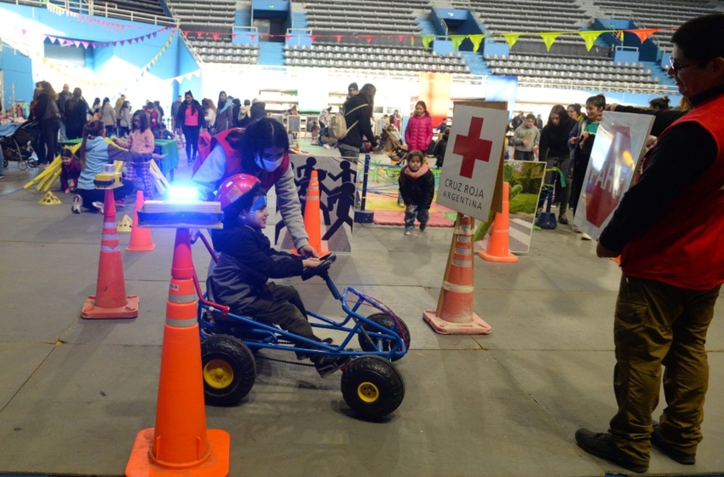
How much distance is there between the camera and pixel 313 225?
6754mm

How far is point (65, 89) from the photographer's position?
1526cm

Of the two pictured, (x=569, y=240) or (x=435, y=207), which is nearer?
(x=569, y=240)

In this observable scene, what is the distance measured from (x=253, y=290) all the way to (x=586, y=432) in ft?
6.48

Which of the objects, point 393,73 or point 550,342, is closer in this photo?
point 550,342

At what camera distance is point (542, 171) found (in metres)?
7.96

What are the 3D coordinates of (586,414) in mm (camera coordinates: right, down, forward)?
(1301, 1021, 3598)

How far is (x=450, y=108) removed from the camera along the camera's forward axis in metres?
28.2

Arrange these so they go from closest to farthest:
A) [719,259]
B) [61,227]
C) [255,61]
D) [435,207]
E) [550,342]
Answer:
[719,259] < [550,342] < [61,227] < [435,207] < [255,61]

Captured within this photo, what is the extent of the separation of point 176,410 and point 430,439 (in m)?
1.31

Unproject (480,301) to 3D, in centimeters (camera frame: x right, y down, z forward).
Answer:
(109, 57, 569)

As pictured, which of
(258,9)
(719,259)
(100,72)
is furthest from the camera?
(258,9)

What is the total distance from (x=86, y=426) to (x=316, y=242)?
387 centimetres

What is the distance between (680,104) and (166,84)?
2510 centimetres

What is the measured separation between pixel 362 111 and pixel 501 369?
227 inches

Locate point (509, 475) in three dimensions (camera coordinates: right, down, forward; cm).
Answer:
(70, 111, 291)

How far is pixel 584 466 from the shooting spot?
304 centimetres

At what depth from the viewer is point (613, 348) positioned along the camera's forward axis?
4723 mm

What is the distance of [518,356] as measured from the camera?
4426mm

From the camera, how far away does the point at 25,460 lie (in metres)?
2.77

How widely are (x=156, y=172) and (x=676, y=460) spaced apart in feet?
10.3

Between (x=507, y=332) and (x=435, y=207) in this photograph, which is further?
(x=435, y=207)

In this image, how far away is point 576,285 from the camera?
651cm
